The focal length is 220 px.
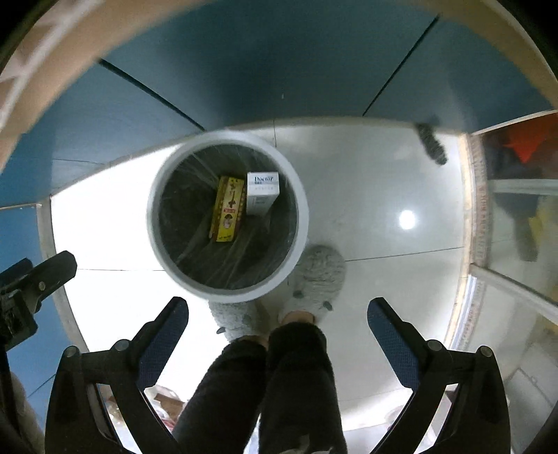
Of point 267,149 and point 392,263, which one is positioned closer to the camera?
point 267,149

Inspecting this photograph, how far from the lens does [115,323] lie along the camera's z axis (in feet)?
1.997

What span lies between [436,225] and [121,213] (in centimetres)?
90.8

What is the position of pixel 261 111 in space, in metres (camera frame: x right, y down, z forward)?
(-0.032, -0.232, 0.351)

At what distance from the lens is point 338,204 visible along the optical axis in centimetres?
48.0

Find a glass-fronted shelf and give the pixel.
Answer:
[516, 217]

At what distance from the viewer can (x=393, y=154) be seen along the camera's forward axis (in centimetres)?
44.5

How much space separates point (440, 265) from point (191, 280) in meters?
0.624

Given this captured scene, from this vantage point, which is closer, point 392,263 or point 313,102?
point 313,102

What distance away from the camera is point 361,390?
22.28 inches

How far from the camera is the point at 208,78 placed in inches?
8.12

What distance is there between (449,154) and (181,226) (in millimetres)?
686

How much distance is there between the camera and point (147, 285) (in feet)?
1.839

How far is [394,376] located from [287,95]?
85.3 cm

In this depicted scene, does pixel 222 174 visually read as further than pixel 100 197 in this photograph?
No

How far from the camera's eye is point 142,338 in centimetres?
6.9

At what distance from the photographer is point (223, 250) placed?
41.0 centimetres

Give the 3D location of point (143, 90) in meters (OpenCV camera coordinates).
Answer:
(-0.175, -0.188, 0.189)

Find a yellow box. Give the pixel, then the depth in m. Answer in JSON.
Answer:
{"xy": [228, 213], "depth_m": 0.408}
